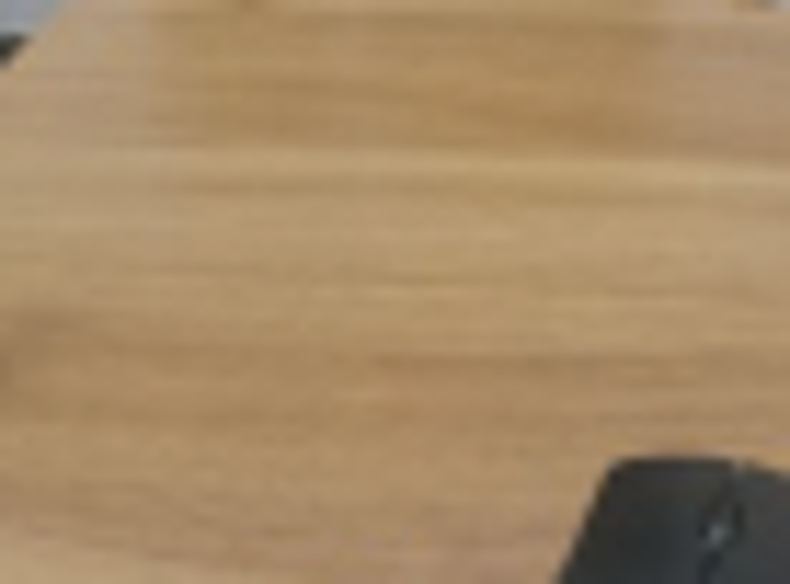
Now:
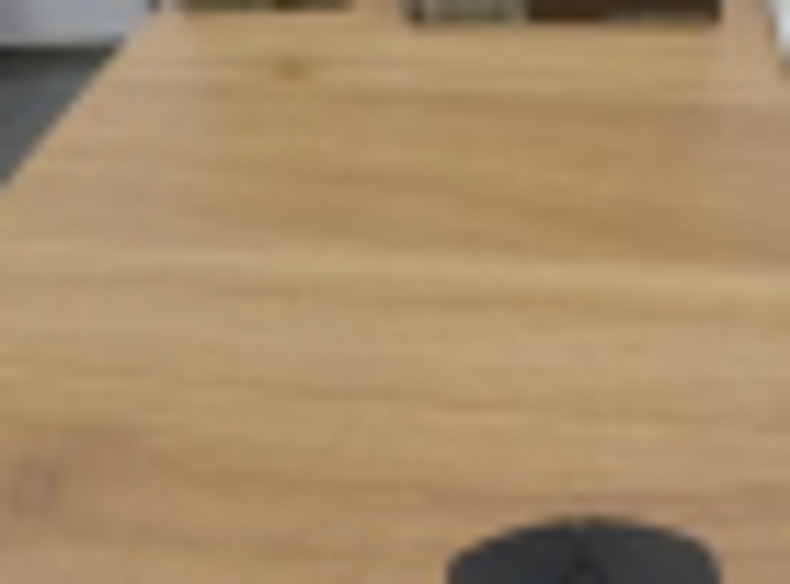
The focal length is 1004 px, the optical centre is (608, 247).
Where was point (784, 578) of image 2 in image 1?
[743, 435]
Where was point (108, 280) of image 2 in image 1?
[63, 183]
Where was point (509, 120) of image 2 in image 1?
[461, 36]
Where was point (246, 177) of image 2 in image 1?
[201, 90]
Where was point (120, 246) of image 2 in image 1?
[76, 153]
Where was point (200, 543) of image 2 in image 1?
[148, 415]
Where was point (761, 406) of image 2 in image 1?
[714, 280]
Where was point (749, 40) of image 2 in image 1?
out of view
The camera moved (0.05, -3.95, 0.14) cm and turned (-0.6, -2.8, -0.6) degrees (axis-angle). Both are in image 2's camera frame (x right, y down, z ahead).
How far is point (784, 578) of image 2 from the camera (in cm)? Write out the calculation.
Same point in image 1: (743, 435)
Lens distortion: too large to triangulate
Estimated depth ≈ 24.5 cm
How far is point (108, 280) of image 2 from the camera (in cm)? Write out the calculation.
Same point in image 1: (63, 183)
Lens distortion: too large to triangulate
Estimated depth ≈ 32.7 cm
